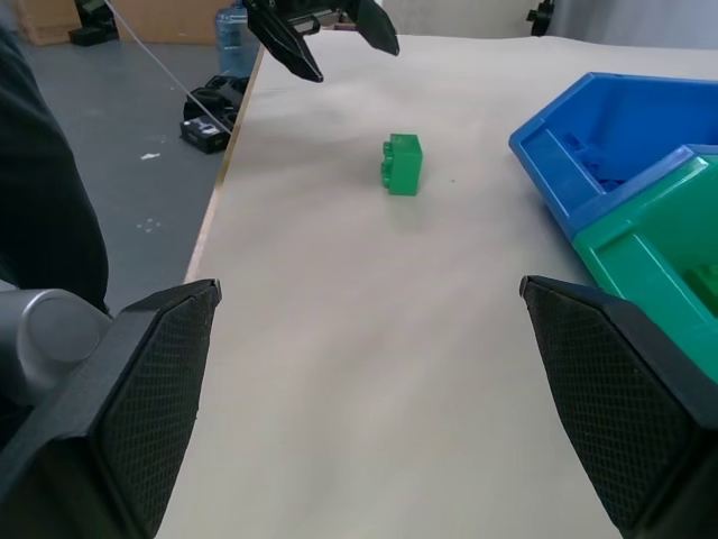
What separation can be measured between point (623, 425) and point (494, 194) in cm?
26.8

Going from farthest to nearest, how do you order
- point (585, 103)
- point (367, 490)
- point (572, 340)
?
point (585, 103) → point (367, 490) → point (572, 340)

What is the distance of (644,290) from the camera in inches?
7.74

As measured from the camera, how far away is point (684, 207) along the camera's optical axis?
0.21 metres

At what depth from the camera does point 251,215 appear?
0.939 feet

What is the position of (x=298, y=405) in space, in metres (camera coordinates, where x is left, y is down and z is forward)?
(0.022, 0.057, 0.183)

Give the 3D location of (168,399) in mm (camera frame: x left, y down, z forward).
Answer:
(30, 22, 73)

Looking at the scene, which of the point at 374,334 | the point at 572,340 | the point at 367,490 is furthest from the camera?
the point at 374,334

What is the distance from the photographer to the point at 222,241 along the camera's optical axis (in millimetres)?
262

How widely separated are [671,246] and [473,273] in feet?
0.32

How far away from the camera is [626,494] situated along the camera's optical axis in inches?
2.63

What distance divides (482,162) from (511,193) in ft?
0.16

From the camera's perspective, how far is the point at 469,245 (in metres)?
0.27

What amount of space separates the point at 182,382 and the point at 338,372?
123 millimetres

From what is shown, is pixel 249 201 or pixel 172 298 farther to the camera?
pixel 249 201

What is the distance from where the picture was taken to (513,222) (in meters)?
0.29

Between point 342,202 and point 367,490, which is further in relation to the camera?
point 342,202

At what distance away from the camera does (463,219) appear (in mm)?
293

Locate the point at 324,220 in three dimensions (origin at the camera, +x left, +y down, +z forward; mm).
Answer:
(17, -30, 286)

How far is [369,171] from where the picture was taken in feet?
1.11

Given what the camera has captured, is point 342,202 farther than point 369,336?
Yes

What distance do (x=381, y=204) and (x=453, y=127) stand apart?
150 mm

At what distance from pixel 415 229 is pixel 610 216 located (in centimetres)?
10.9
